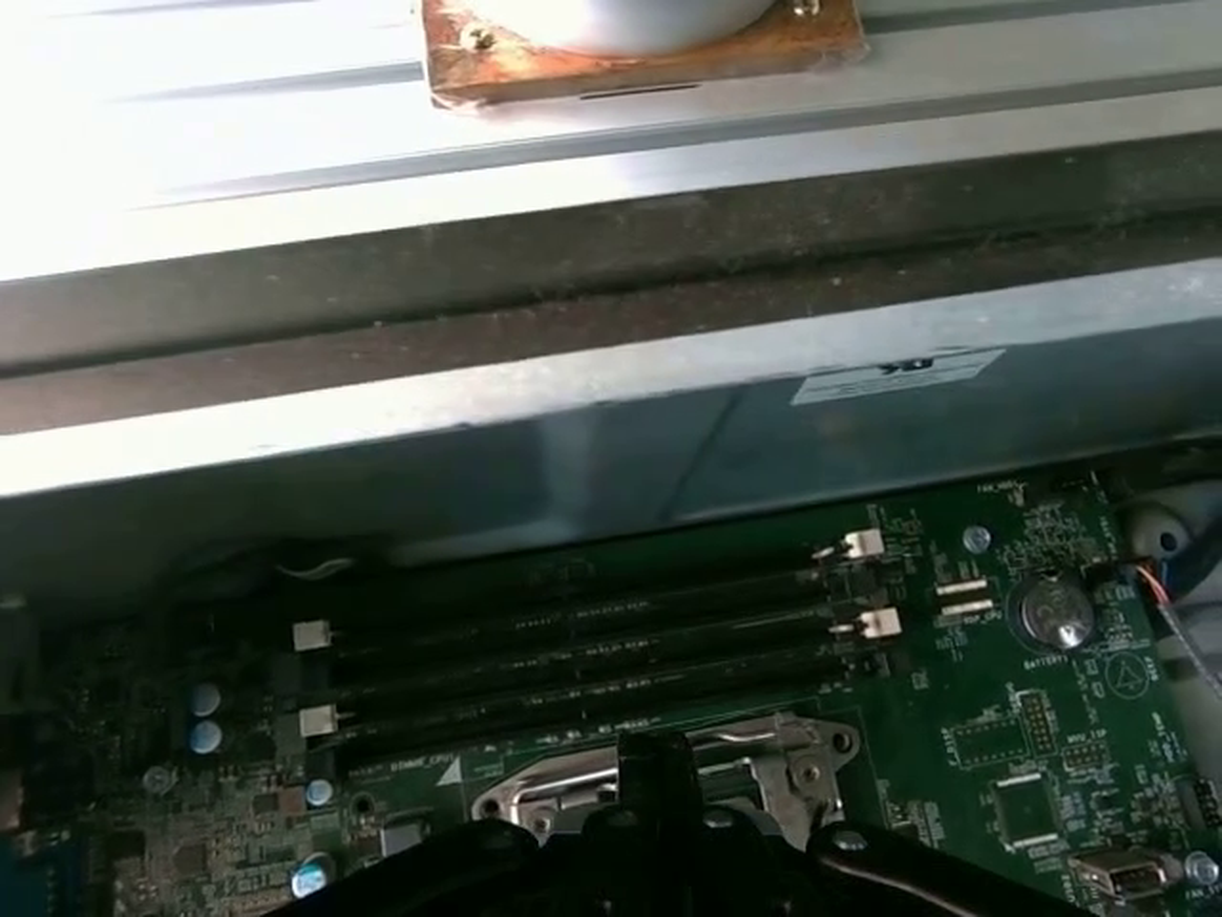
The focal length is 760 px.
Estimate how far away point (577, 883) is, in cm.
9.2
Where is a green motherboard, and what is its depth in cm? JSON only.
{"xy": [957, 631], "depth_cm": 21.0}
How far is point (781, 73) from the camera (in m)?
0.272
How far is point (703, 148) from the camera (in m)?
0.265
